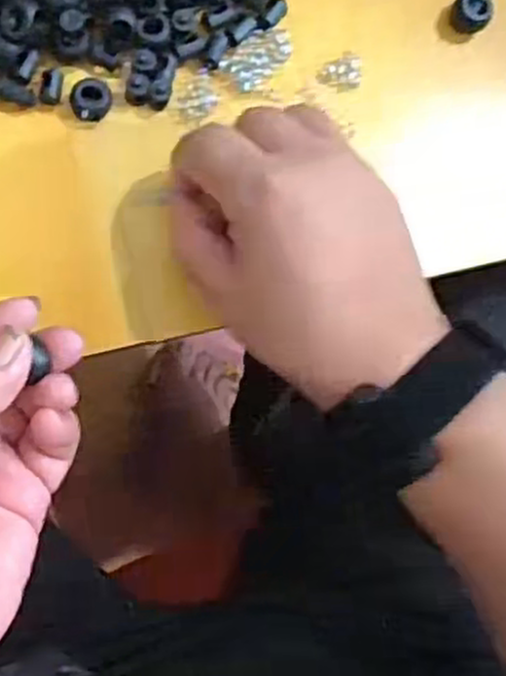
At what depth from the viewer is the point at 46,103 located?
326 mm

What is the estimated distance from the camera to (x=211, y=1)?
0.34m

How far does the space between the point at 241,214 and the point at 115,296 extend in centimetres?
7.9

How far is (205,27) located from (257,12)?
0.02m

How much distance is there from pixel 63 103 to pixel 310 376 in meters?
0.16

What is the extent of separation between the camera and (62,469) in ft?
0.95

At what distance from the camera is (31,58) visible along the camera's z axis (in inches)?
12.75

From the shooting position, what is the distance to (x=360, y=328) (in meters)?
0.27

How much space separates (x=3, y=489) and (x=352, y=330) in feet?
0.46

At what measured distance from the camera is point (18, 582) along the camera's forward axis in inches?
10.62

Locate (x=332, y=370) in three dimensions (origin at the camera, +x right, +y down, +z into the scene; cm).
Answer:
(2.6, 1.1, 27.5)

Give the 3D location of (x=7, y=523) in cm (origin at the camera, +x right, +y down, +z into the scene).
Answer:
(-9.1, 6.8, 27.4)

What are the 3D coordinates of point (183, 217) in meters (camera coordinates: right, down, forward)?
(-0.030, -0.049, 0.317)

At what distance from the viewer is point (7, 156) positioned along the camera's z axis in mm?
325

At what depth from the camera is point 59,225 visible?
32.8 cm

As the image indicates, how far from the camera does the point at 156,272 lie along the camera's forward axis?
32.9 cm
